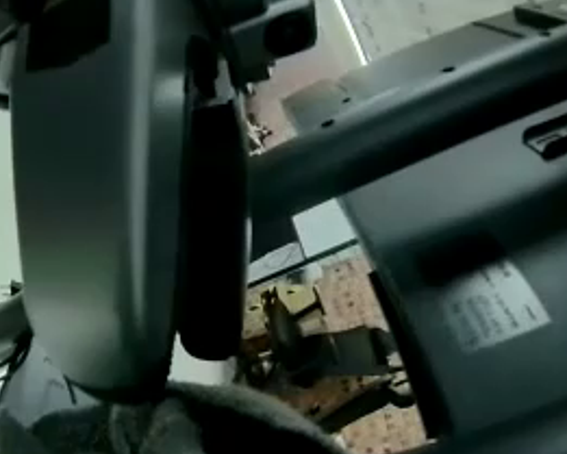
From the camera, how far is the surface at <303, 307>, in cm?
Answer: ~273.8 cm
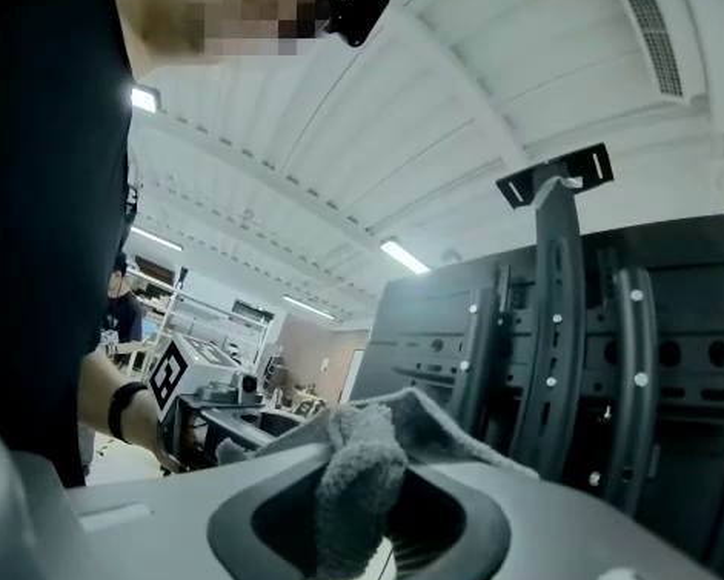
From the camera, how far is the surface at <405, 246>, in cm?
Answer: ~205.2 cm
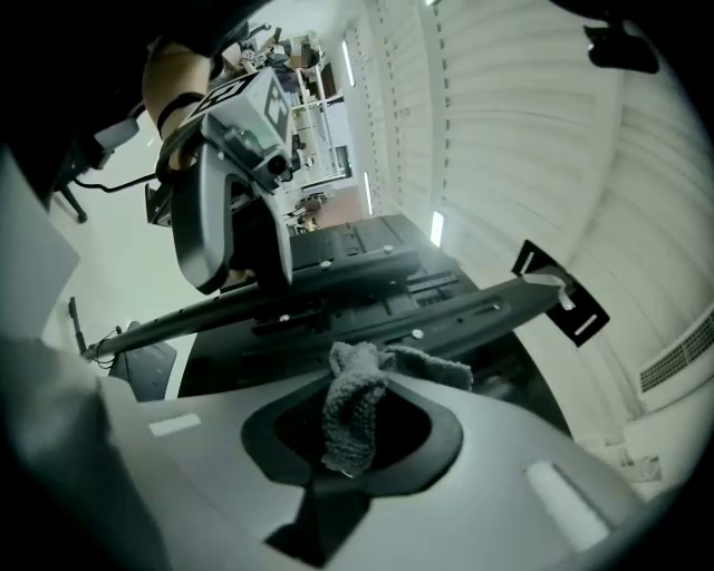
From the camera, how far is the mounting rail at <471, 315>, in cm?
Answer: ~19.5 cm
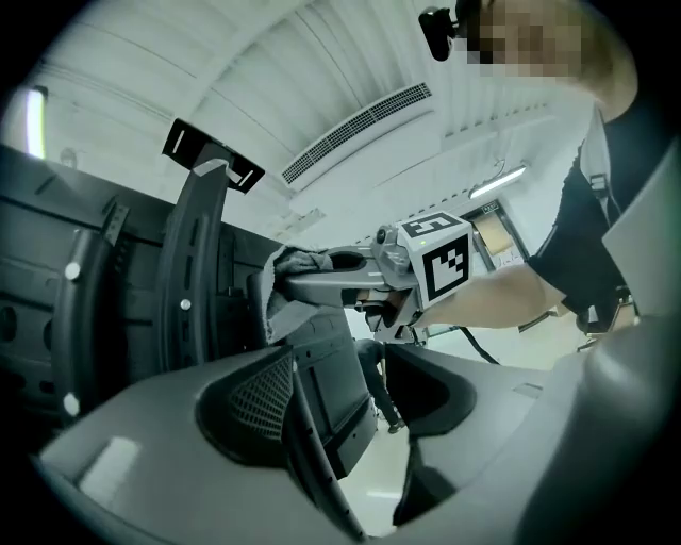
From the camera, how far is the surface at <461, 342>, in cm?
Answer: ~251.4 cm
